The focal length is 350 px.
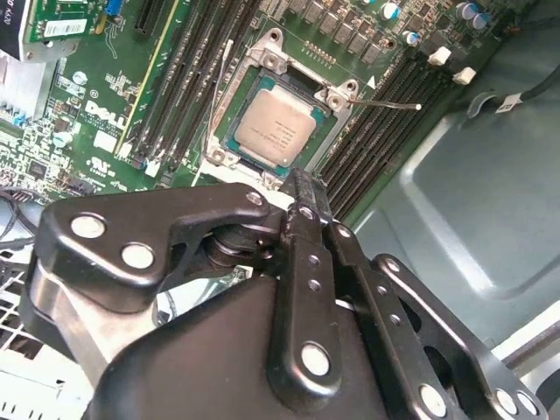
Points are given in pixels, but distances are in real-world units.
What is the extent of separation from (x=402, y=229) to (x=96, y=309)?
18.8 cm

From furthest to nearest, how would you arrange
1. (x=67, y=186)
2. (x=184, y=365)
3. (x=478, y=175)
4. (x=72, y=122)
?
(x=67, y=186) → (x=72, y=122) → (x=478, y=175) → (x=184, y=365)

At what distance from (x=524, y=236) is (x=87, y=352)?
6.33 inches

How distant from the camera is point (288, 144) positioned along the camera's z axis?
23.1cm

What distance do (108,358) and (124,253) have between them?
1.9cm

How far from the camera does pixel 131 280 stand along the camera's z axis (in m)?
0.06

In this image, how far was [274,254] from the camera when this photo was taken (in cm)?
10.9

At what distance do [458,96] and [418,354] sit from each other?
0.653 feet

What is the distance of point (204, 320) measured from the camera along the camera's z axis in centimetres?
6.6

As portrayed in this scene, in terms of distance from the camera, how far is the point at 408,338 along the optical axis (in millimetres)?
80

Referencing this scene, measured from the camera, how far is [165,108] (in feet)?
0.73

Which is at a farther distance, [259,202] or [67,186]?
[67,186]

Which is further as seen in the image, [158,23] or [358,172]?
[358,172]

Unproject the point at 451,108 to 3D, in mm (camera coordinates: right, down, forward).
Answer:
(114, -66, 226)

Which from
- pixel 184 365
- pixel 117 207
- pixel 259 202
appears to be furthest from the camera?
pixel 259 202

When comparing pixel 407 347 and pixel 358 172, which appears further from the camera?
pixel 358 172

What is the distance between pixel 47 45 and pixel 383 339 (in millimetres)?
191

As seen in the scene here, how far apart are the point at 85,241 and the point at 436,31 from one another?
220 millimetres

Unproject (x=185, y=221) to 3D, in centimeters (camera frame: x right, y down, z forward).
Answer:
(-2.4, 0.3, 8.7)

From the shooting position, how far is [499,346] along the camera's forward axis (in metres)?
0.12

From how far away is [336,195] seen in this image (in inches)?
10.13

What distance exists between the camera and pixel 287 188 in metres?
0.15

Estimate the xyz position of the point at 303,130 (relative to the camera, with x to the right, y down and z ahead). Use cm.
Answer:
(1.6, -5.0, 22.6)
